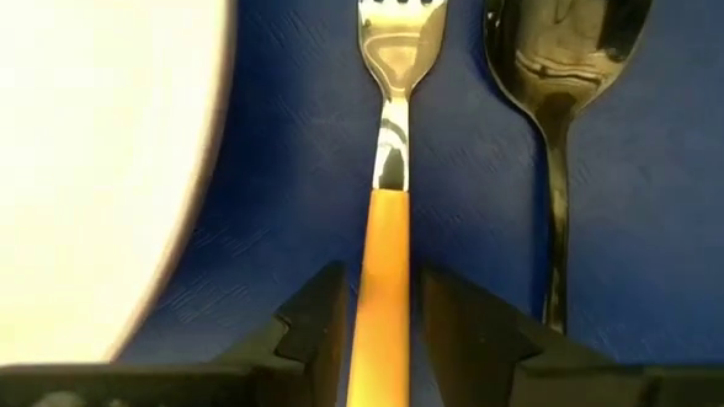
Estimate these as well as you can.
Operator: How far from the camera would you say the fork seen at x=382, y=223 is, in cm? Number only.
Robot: 10.5
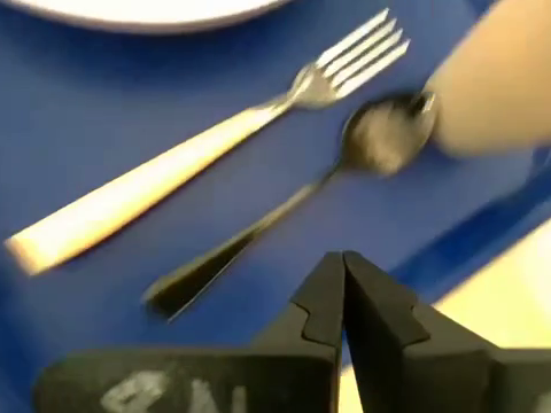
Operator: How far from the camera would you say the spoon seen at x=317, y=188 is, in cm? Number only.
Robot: 18.8
